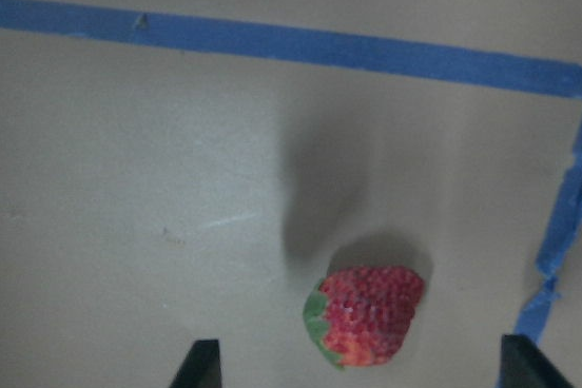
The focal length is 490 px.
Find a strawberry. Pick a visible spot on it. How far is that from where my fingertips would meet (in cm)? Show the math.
Where the fingertips would meet: at (358, 352), depth: about 16.0 cm
Strawberry: at (360, 310), depth: about 14.7 cm
Ahead = object depth - fingertip depth = 14.7 - 16.0 = -1.3 cm
Right of the fingertips: about 0.0 cm
Down from the fingertips: about -1.7 cm
Straight-line distance = sqrt(ahead^2 + right^2 + down^2) = sqrt((-1.3)^2 + 0.0^2 + (-1.7)^2) = 2.1 cm
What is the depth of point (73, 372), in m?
0.202
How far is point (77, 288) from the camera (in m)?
0.186
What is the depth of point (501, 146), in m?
0.148
